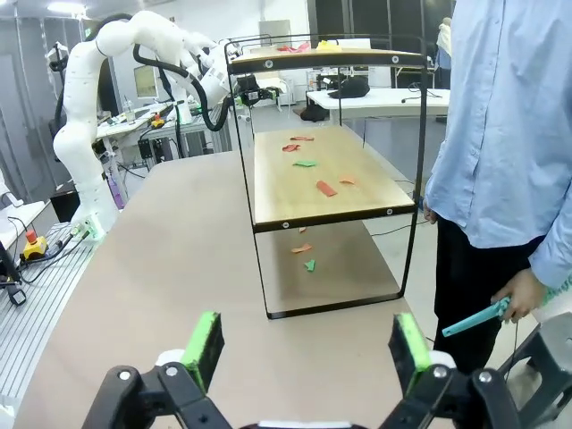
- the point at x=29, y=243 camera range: 88 cm
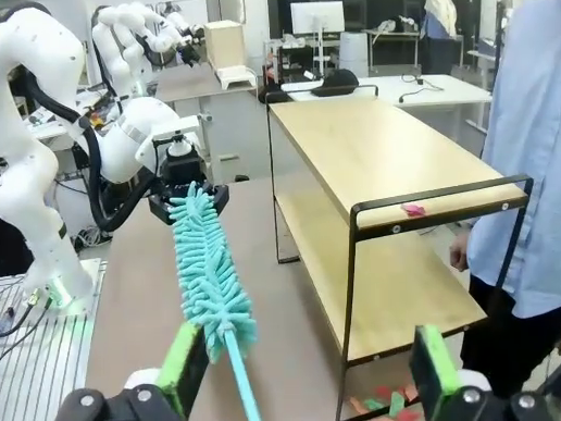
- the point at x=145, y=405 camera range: 9 cm
